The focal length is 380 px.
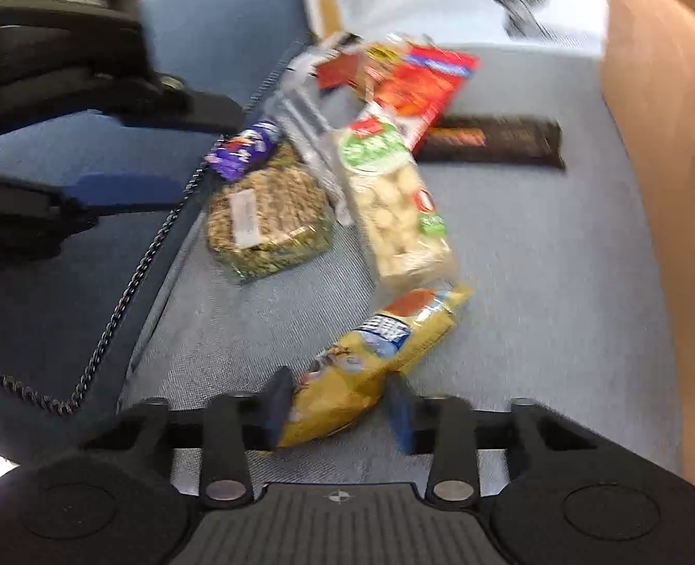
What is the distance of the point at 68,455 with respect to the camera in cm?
5.5

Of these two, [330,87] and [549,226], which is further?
[330,87]

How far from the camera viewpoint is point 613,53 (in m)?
0.18

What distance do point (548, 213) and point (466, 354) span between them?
10.6cm

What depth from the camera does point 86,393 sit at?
19.9 cm

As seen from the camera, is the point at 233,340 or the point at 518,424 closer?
the point at 518,424

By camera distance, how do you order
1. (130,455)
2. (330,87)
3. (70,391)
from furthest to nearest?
(330,87), (70,391), (130,455)

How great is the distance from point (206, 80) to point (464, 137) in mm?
220

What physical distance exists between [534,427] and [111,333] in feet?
0.81

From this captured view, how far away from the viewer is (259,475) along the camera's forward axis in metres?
0.17

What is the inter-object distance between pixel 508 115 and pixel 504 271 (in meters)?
0.15

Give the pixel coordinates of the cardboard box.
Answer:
[675, 189]

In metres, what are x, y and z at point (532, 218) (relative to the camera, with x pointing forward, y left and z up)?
(0.211, -0.111, 0.039)

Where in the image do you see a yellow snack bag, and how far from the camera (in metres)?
[386, 348], 0.138 metres

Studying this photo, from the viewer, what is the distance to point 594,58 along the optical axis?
11.65 inches

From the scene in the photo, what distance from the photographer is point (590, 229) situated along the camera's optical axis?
19.6cm

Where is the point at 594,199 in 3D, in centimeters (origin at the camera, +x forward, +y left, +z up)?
(20.6, -15.7, 5.3)

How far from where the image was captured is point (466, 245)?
0.21m

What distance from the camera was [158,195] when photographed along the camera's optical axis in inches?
6.95
